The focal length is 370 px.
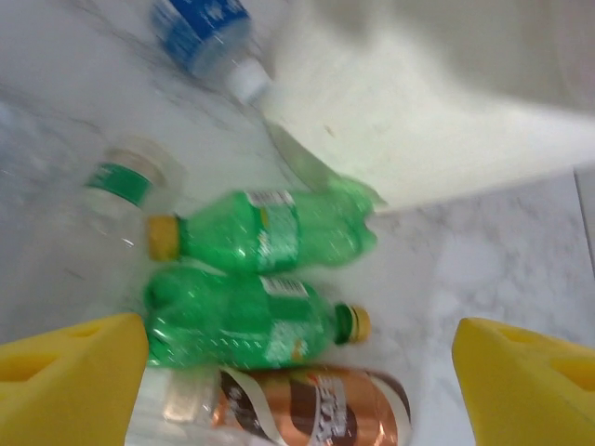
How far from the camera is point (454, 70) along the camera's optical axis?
170mm

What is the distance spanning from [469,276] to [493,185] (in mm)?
197

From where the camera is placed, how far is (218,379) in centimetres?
22.4

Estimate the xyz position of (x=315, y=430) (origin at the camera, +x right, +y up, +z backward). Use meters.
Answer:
(0.012, -0.130, -0.224)

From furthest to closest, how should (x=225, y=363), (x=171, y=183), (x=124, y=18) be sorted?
(x=124, y=18) > (x=171, y=183) > (x=225, y=363)

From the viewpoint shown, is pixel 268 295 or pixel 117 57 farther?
pixel 117 57

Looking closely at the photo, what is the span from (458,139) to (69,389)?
0.670ft

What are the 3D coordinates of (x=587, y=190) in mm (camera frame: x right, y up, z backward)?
(501, 52, -620)

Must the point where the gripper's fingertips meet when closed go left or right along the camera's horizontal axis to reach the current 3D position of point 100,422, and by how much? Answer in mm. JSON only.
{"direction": "left", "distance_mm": 42}

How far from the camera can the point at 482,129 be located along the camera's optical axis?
7.43 inches

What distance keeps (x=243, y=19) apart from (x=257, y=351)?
0.737 feet

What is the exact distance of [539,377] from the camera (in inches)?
2.49

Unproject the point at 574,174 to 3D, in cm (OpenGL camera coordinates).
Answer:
(47.0, 8.0, -60.9)

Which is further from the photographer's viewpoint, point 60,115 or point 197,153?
point 197,153

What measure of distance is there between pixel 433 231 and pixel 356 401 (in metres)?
0.222

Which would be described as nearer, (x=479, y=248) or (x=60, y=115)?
(x=60, y=115)

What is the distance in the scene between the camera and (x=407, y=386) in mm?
338

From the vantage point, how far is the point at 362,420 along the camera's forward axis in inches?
9.26

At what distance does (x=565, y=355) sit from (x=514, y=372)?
1.1 centimetres

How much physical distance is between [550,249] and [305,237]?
1.477ft

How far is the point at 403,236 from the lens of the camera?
1.227 feet

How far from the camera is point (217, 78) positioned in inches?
12.01

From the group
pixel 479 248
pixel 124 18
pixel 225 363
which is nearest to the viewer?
pixel 225 363

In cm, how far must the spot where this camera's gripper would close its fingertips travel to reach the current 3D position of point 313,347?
15.1

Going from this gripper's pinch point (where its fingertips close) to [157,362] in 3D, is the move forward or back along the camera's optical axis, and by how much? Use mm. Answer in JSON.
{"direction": "forward", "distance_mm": 108}

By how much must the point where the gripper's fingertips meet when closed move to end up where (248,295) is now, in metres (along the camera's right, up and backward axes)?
(-0.030, -0.016, -0.126)

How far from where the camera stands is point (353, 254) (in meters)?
0.274
